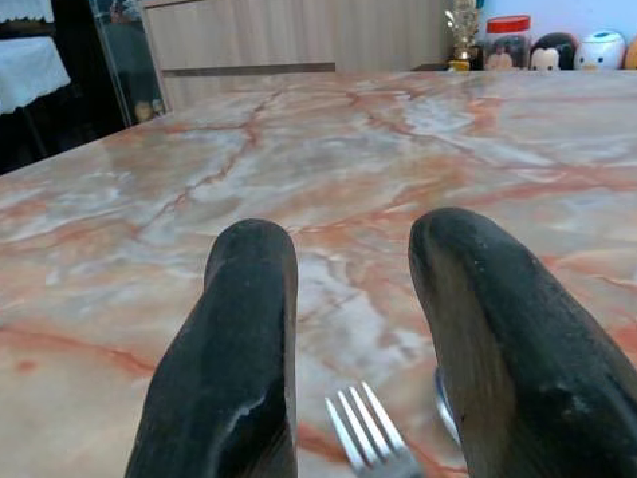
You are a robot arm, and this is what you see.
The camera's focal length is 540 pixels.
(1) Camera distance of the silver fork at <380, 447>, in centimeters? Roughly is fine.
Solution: Roughly 22 cm.
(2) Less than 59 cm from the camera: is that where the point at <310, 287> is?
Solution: Yes.
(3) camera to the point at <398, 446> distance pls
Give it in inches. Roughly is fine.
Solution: Roughly 9 in.
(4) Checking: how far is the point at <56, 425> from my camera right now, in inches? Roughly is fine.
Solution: Roughly 10 in.
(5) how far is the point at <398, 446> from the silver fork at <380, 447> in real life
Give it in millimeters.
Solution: Roughly 8 mm.
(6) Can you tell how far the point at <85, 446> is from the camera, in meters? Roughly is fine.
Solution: Roughly 0.24 m.
